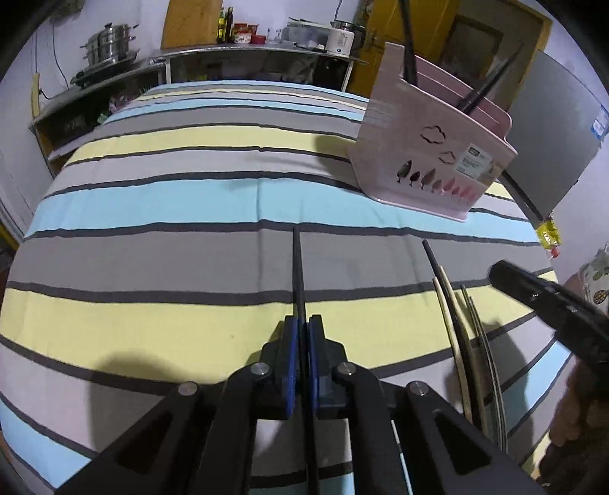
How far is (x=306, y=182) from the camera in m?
0.191

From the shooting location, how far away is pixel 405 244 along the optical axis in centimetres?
17.7

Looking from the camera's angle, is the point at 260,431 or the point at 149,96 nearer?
the point at 260,431

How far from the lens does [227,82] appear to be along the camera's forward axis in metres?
0.374

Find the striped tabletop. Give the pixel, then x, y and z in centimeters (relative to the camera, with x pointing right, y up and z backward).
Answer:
(171, 213), at (-9.3, 3.5, -14.8)

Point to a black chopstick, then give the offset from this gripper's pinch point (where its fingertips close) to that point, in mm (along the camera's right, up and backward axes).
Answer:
(298, 274), offset (-2, 27, -12)

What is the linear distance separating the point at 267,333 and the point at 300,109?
30.6 centimetres

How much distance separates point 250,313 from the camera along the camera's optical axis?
125 mm

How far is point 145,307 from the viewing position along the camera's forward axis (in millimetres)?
112

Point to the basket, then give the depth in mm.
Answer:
(427, 160), 165 mm

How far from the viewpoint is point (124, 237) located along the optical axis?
130mm

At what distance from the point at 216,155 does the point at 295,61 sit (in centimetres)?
148.3

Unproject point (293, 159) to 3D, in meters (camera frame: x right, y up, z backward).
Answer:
(-0.008, 0.096, -0.207)

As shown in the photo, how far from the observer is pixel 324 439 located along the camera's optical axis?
0.309ft

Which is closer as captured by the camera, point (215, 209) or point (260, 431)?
point (260, 431)

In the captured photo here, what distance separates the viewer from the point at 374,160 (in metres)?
0.185

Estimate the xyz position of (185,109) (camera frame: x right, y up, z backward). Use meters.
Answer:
(-0.157, 0.207, -0.240)

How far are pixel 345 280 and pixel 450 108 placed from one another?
152 millimetres

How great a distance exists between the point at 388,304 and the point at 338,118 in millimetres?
277

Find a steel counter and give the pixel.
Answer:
[228,47]

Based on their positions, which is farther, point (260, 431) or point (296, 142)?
point (296, 142)
